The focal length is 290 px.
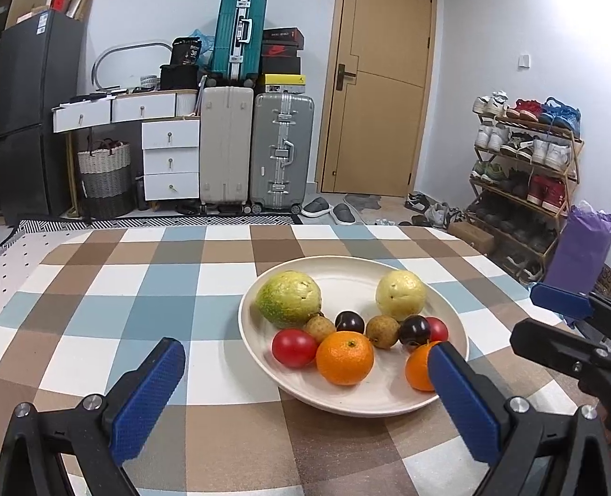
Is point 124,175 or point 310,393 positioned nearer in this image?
point 310,393

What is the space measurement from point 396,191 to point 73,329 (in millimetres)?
2601

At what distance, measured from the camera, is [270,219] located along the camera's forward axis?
1.702 meters

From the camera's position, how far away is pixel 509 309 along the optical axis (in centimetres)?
30.3

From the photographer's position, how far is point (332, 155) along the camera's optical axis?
7.294 ft

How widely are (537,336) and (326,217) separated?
173.3 centimetres

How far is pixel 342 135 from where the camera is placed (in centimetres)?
216.4

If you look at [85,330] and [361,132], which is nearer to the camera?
[85,330]

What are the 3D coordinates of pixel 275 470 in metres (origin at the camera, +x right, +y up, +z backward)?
(-0.017, -0.130, -0.132)

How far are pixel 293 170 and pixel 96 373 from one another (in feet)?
5.298

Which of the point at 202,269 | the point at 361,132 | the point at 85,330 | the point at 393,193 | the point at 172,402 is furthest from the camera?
the point at 393,193

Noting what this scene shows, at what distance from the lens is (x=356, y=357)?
7.12 inches

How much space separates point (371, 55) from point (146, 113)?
1.696 meters

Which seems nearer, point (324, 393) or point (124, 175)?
point (324, 393)

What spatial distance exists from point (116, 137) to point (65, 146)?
40.4 centimetres

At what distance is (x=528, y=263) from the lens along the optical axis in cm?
123.3

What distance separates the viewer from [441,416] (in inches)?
6.77

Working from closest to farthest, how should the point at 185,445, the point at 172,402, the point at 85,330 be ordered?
the point at 185,445 → the point at 172,402 → the point at 85,330

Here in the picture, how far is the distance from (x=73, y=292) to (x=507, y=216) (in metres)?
1.857

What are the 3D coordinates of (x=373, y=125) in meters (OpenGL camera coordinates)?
(0.547, 1.001, -2.174)

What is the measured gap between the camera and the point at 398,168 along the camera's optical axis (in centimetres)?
240.5

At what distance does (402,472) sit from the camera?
133 mm

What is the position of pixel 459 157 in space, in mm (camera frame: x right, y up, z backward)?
(1195, 711, -1966)
